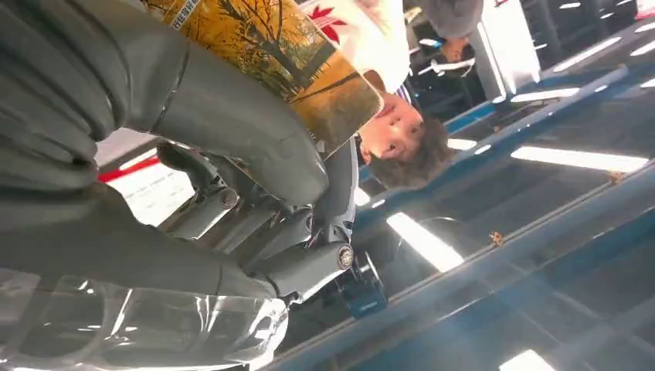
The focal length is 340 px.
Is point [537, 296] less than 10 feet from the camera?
Yes
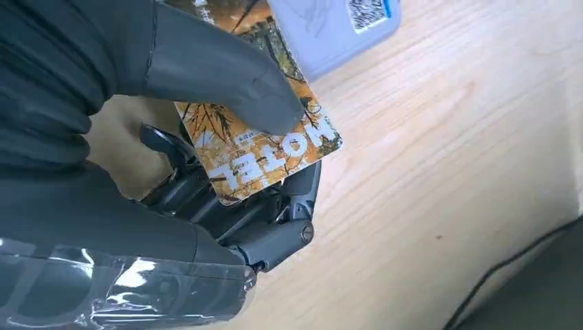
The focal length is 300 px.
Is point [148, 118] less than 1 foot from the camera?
Yes
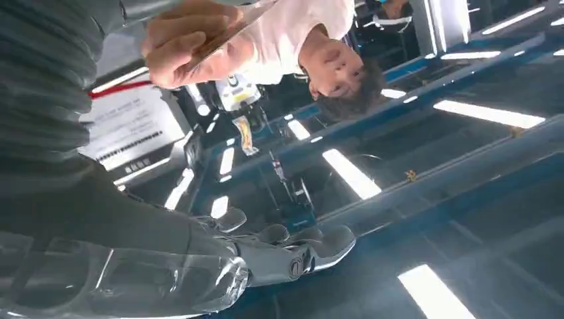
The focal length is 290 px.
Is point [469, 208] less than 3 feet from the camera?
No
